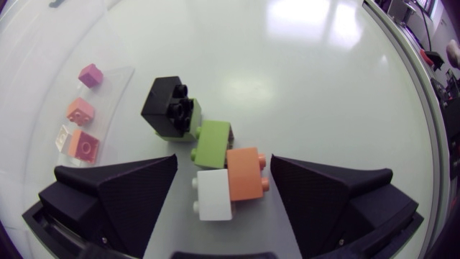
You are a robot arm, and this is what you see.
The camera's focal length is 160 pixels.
* **width across the green brick seen at (213, 142):** 0.8 inches
* **distance from the green brick seen at (213, 142) to the joined white brick seen at (214, 196):** 1.3 inches
* **longest extent of the green brick seen at (213, 142):** 1.2 inches
* **lens-to-black brick seen at (169, 106) distance:** 3.7 inches
